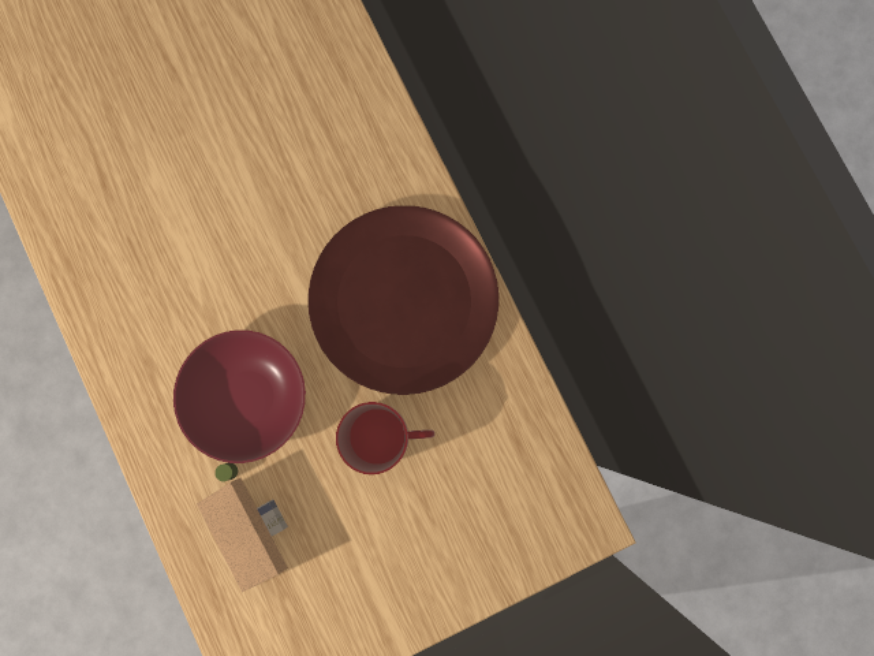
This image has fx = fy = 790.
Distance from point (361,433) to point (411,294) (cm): 20.3
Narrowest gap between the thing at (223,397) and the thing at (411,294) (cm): 4.0
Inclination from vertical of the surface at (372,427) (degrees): 90
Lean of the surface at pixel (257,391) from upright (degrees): 90
